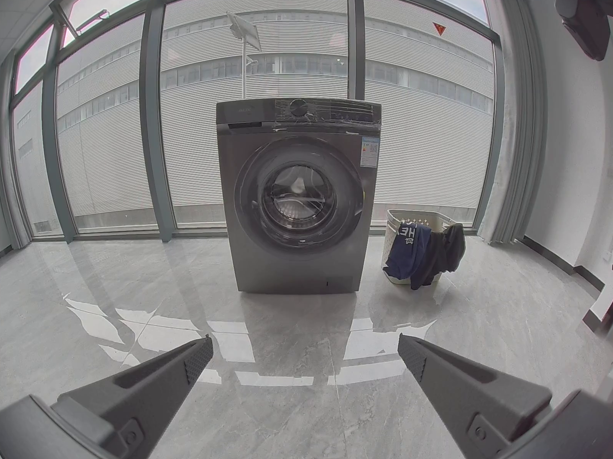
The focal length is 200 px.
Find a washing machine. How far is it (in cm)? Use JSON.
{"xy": [297, 161], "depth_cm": 68.8}
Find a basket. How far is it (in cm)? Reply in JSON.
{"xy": [435, 220], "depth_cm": 108.8}
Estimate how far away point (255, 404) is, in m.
0.49
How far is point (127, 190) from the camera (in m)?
1.39
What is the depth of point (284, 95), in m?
1.19
